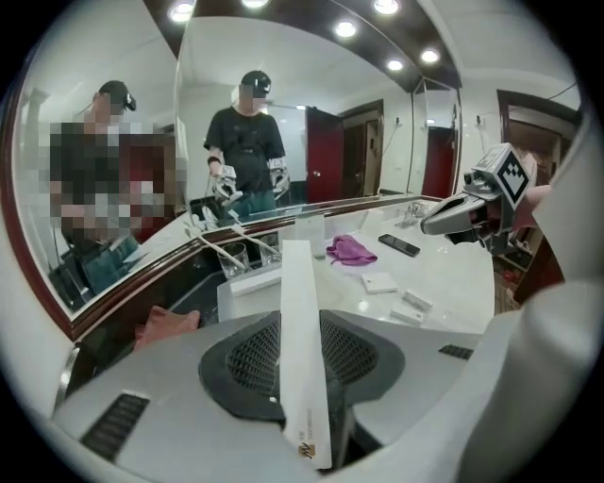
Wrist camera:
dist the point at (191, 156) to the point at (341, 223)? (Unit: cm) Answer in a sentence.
The vector from the point at (191, 156) to the point at (341, 223) has a length of 208.8 centimetres.
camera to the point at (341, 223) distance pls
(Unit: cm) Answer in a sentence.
From the lens, the point at (341, 223) is about 57.7 centimetres away.
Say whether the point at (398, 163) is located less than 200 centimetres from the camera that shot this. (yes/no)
yes
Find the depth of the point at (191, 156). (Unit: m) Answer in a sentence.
The distance between the lens and the point at (191, 156) is 1.466 metres.
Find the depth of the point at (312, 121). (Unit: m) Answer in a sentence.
The point at (312, 121) has a depth from the camera of 1.452 metres.
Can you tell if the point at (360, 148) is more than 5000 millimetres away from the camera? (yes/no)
no
